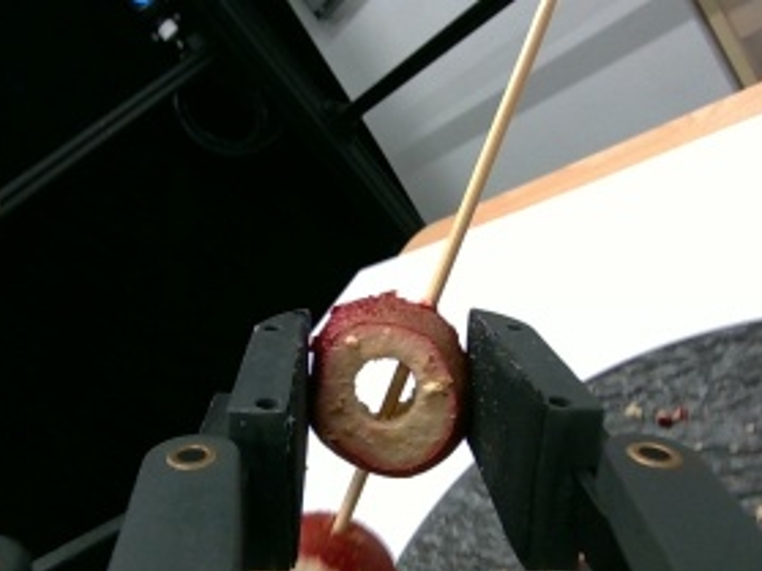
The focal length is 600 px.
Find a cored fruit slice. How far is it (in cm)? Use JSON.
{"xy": [381, 326], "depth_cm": 10.3}
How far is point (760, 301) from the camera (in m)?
0.217
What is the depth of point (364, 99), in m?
1.352
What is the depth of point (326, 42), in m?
1.581
